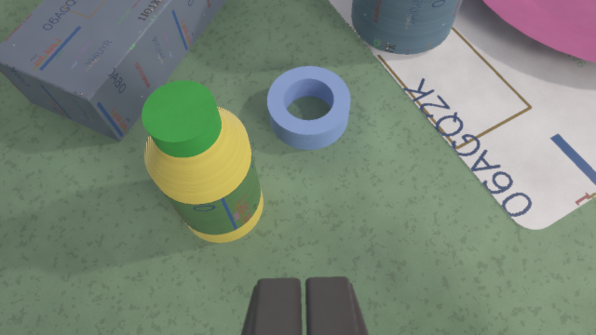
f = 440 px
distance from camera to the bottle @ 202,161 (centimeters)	19
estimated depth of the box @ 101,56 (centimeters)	26
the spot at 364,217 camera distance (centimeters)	26
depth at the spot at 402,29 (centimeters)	29
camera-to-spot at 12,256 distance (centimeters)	26
